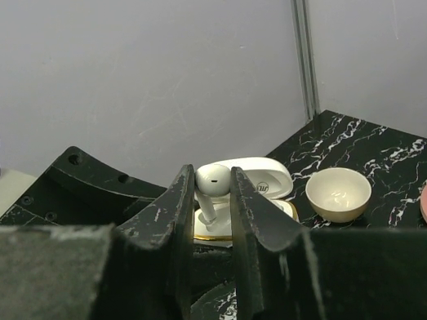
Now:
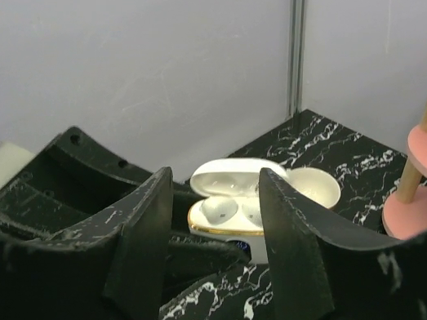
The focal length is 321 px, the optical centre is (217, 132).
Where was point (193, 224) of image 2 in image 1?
moved
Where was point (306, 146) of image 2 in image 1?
[330, 147]
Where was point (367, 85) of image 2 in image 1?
[383, 75]
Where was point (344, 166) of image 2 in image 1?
[373, 161]
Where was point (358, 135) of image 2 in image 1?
[383, 128]
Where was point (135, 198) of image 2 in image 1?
on the gripper
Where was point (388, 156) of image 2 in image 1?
[418, 145]
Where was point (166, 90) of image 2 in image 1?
[180, 109]
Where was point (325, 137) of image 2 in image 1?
[348, 135]
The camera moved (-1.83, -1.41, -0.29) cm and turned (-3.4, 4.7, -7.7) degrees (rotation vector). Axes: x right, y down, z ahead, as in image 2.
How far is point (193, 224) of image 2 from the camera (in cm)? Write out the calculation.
Same point in image 1: it moved, so can't triangulate
Estimated depth ≈ 15.9 cm
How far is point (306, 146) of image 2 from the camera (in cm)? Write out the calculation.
Same point in image 1: (330, 147)
Lens distortion: small
Without the rotation = (330, 147) rotated by (3.4, -4.7, 7.7) degrees = (299, 141)
Parallax in x = 299 - 306 = -7 px, too small to triangulate
Estimated depth ≈ 81.6 cm
